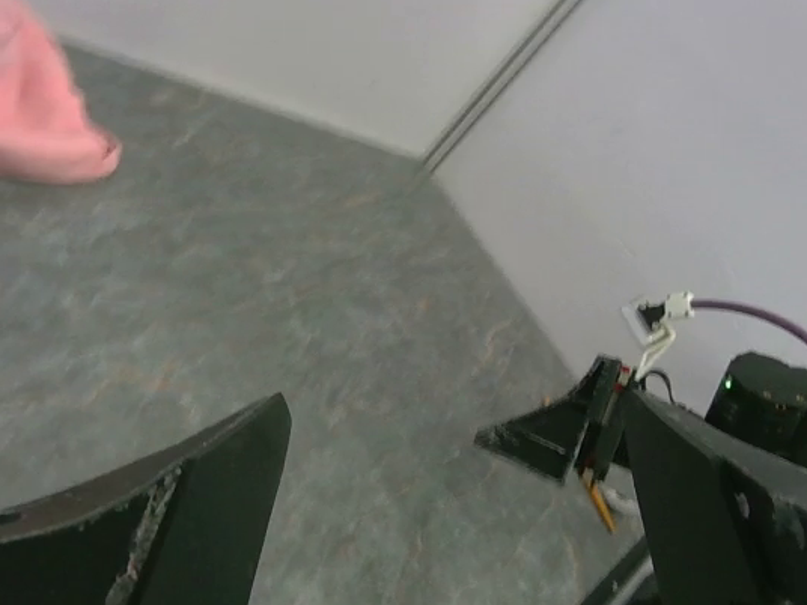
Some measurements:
Need the left-right offset of the cloth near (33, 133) wrt the fingertips.
(a) 31 cm right (b) 31 cm left
-> b
How far should I advance the hand so its fingertips are level with the cloth?
(a) 12 cm (b) 30 cm (c) 8 cm (d) 19 cm
-> b
